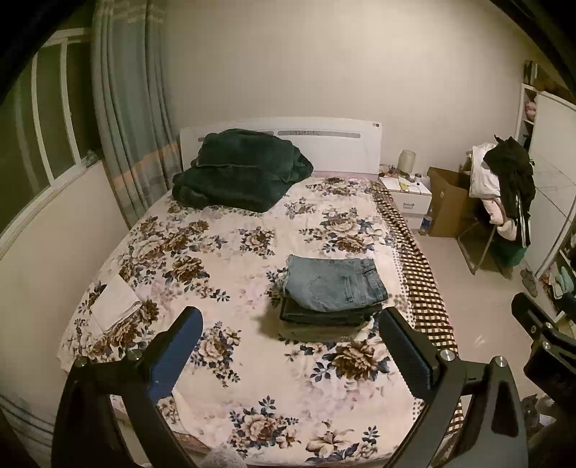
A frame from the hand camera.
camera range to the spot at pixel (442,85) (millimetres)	1245
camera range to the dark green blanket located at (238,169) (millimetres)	1423
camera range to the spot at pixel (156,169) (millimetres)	1663
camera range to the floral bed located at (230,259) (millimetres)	1046
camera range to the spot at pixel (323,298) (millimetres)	644
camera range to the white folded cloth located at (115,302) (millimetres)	779
